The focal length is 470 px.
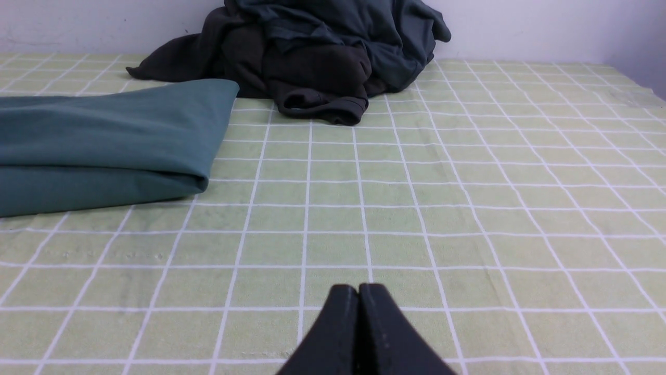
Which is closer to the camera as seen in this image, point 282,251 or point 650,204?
point 282,251

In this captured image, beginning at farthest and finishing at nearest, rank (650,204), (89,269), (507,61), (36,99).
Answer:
(507,61) → (36,99) → (650,204) → (89,269)

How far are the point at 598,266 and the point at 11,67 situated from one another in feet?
2.51

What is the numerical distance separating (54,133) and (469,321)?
1.166ft

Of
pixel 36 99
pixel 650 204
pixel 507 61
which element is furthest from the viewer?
pixel 507 61

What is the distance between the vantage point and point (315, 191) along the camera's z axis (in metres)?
0.43

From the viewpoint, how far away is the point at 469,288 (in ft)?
1.11

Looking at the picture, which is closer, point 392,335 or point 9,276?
point 392,335

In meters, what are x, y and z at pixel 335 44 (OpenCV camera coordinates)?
(-0.009, -0.186, 0.582)

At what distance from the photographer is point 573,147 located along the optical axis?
537 mm

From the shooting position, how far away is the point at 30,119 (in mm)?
402

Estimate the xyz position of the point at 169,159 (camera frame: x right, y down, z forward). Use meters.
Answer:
(-0.140, -0.030, 0.384)

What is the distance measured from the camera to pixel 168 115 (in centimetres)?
46.2

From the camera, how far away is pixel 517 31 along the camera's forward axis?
792 mm

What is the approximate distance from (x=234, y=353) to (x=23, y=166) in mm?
234

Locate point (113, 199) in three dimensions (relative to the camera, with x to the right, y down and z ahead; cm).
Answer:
(-18.9, 0.3, 39.0)

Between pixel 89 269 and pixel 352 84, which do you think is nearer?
pixel 89 269

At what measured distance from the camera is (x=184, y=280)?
333mm

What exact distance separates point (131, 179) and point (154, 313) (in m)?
0.13

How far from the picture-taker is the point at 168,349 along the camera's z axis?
0.935 feet

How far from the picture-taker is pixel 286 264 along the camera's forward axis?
350mm

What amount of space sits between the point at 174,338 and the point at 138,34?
1.903 ft

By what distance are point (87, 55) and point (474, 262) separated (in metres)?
0.66
